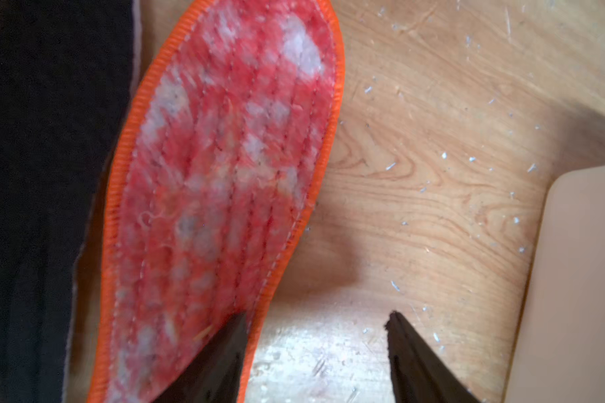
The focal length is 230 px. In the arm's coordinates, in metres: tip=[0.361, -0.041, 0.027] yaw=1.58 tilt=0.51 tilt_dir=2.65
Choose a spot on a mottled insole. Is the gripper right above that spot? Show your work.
Mottled insole: at (225, 157)
Spot straight below the gripper: (307, 310)
Gap right in the image: about -0.035 m
Gap up in the image: about 0.065 m
Image right, in the arm's axes = (cos(yaw), sin(yaw)) = (cos(1.58), sin(1.58)) = (-0.009, 1.000)
Image up, in the arm's axes = (-sin(yaw), cos(yaw)) = (-1.000, -0.009)
Move = gap right * image right + gap up * image up = -0.035 * (-0.009, 1.000) + 0.065 * (-1.000, -0.009) = (-0.065, -0.036) m
New position = tip + move = (0.361, -0.041) + (-0.065, -0.036) = (0.296, -0.077) m
Length of the move = sqrt((-0.065)^2 + (-0.036)^2) = 0.074 m
Lined up (within 0.02 m)? 0.074 >= 0.02, so no
